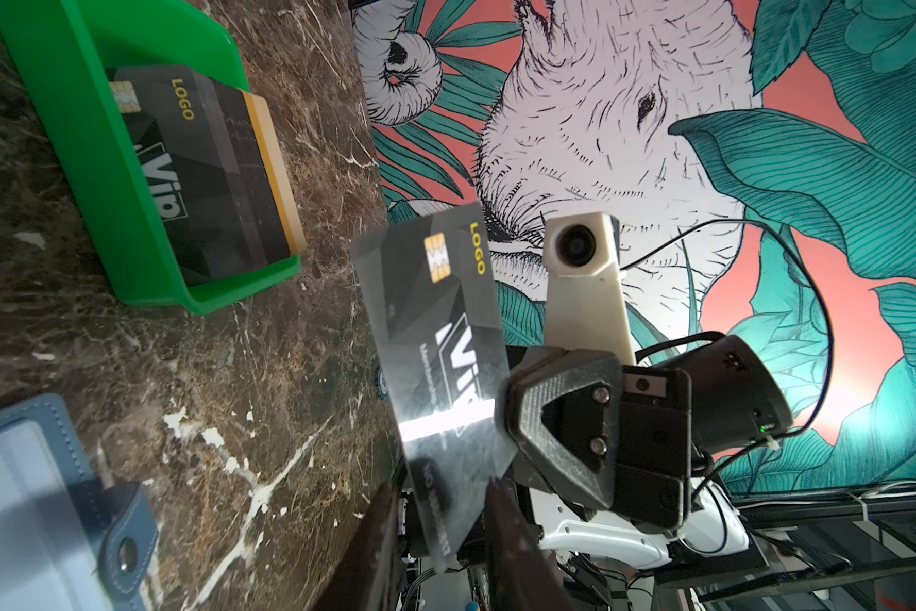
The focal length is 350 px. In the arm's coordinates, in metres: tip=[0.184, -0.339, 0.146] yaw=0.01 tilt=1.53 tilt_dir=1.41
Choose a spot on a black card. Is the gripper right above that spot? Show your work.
Black card: at (448, 423)
Going straight down, the gripper lands at: (434, 499)
Error right in the picture: about -0.014 m, ignoring height (the point only appears right of the landing spot because of the viewpoint)
Error up in the picture: about 0.012 m
Picture right, in the arm's axes = (cos(yaw), sin(yaw)) = (cos(0.01), sin(0.01)) = (1.000, 0.010)
Picture up, in the arm's axes = (-sin(yaw), cos(yaw)) = (-0.010, 1.000)
Move = error right * picture right + error up * picture up = -0.014 * (1.000, 0.010) + 0.012 * (-0.010, 1.000) = (-0.014, 0.012) m
Target = tip + move = (0.184, -0.339) + (-0.014, 0.012) = (0.170, -0.327) m
Length of the move = sqrt((-0.014)^2 + 0.012^2) = 0.018 m
Lined up (within 0.02 m)? 0.018 < 0.02, so yes
